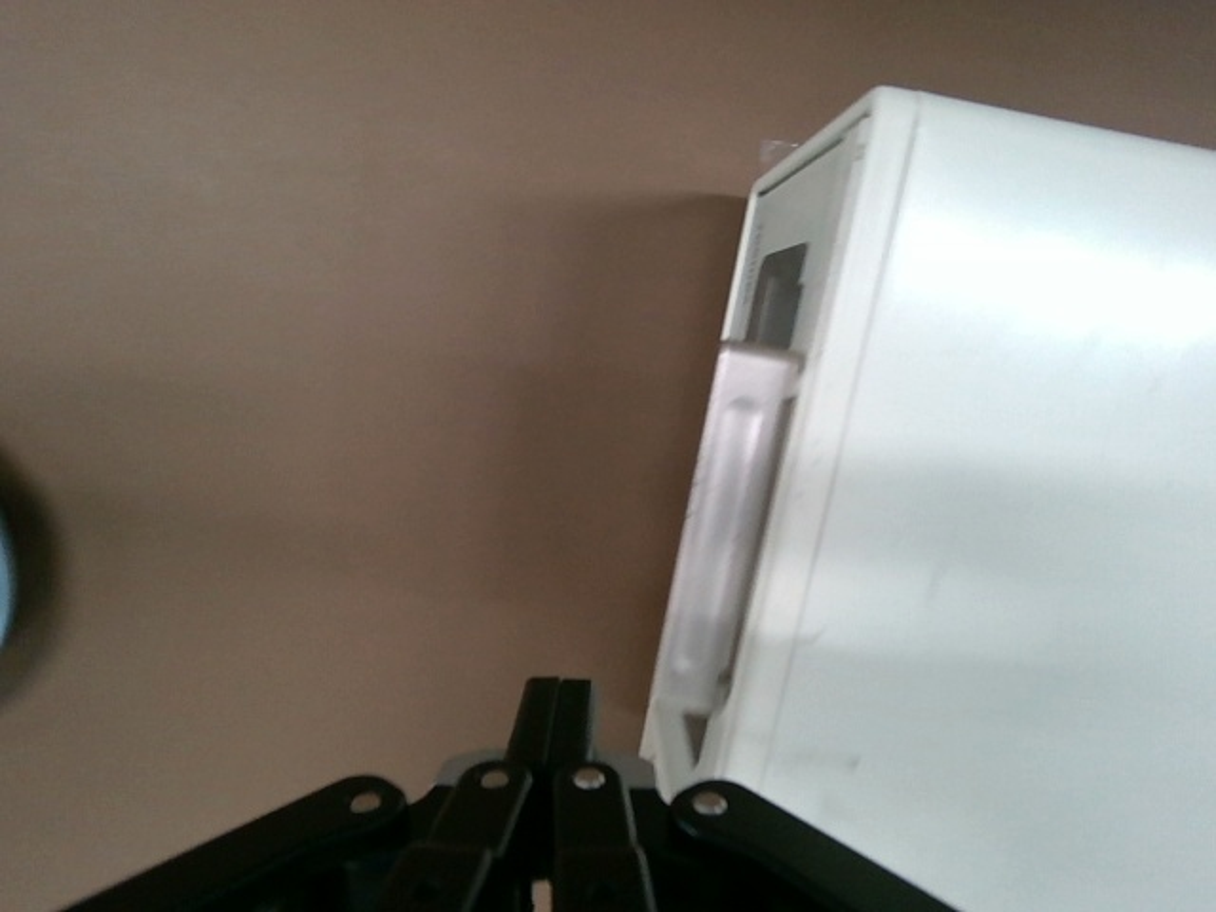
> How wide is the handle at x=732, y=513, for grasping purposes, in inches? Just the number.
1.0
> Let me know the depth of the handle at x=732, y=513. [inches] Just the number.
9.9
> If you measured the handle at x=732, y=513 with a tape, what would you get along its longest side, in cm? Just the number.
13.1
